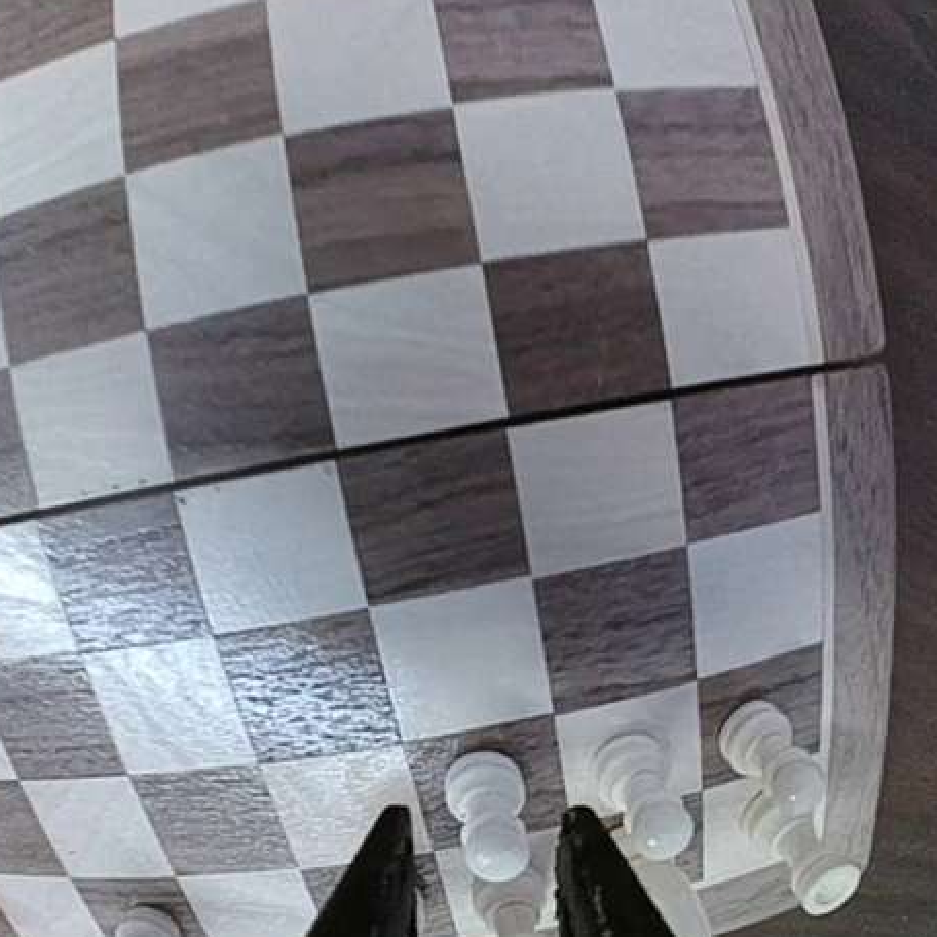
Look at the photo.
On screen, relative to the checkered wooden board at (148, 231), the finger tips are lower.
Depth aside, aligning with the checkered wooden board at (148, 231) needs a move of 0.061 meters to the left and 0.081 meters up.
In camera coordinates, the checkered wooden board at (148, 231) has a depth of 0.111 meters.
